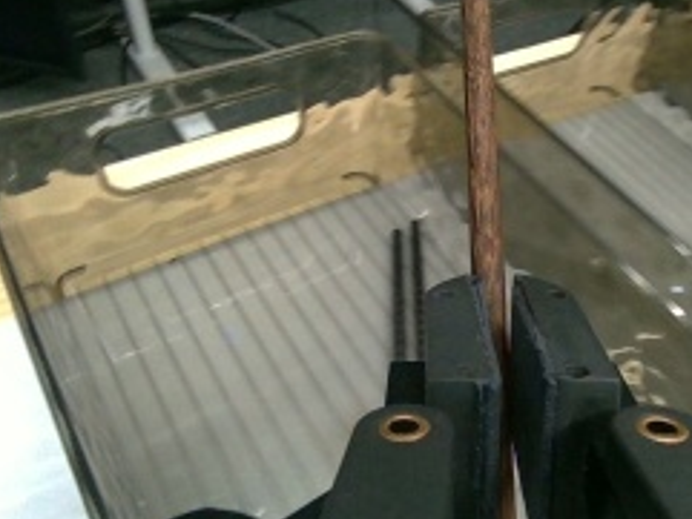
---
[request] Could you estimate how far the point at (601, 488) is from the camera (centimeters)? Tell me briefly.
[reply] Approximately 7.0 cm.
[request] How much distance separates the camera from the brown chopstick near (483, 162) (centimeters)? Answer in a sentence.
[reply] It's 11.7 cm away.
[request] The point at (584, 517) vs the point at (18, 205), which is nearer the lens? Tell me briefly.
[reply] The point at (584, 517), it seems.
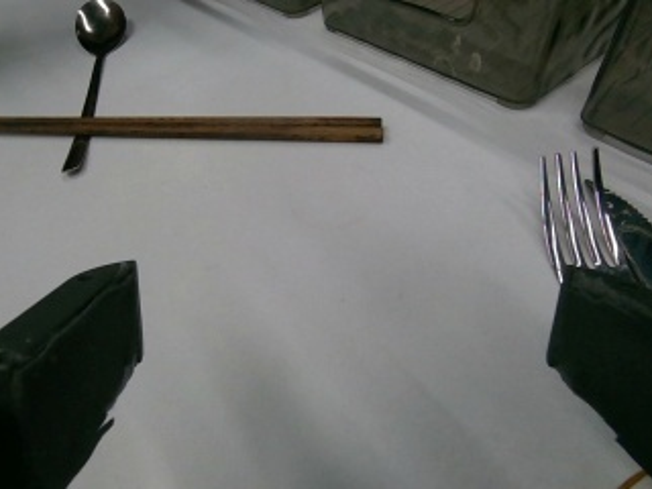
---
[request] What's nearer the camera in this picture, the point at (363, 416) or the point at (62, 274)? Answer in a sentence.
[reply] Pretty sure it's the point at (363, 416).
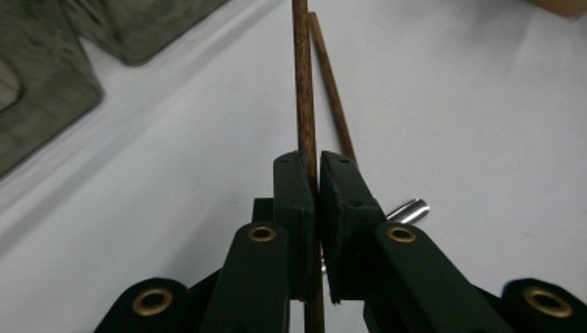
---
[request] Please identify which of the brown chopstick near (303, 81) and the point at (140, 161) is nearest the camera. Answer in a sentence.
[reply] Pretty sure it's the brown chopstick near (303, 81).
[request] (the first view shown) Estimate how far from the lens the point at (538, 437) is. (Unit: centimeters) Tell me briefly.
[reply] About 7.6 cm from the camera.
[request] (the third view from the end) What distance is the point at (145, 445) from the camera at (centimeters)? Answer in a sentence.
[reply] I'd estimate 22.3 cm.
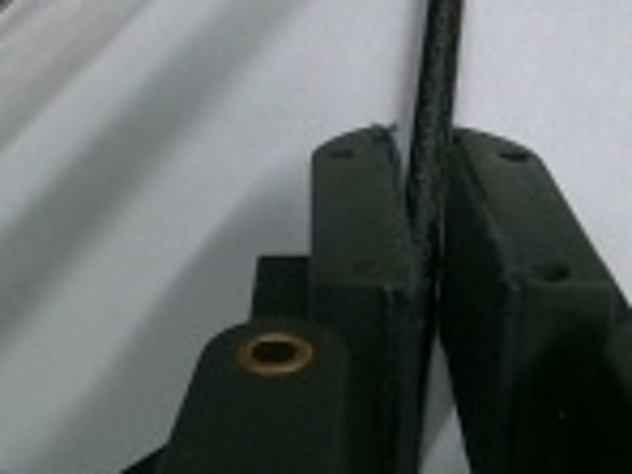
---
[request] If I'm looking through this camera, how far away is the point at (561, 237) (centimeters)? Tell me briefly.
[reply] About 8.1 cm.
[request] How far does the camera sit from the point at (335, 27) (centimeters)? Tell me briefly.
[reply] Maybe 12.8 cm.
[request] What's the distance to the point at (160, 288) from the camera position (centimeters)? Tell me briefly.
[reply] 11.4 cm, roughly.
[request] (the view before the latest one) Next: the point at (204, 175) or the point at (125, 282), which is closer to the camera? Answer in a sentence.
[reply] That would be the point at (125, 282).
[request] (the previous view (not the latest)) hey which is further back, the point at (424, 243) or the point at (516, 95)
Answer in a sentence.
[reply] The point at (516, 95) is the more distant one.
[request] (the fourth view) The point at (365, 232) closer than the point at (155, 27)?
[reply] Yes
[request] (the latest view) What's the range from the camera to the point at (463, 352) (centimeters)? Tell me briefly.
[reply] Estimated at 8.8 cm.
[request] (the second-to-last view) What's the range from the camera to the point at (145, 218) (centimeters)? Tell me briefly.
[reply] Roughly 15.7 cm.
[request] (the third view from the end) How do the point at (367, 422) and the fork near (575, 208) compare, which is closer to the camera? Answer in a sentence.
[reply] That would be the point at (367, 422).
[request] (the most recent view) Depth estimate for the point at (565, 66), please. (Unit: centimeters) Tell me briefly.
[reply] Looks like 12.8 cm.
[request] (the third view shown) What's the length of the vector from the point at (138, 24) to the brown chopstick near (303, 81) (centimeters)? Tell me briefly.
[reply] Around 12.0 cm.
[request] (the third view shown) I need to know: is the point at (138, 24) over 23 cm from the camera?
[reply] No
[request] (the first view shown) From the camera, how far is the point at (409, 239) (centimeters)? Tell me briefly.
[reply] Close to 28.3 cm.
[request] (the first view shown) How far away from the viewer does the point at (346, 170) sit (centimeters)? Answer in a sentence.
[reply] Its depth is about 30.0 cm.
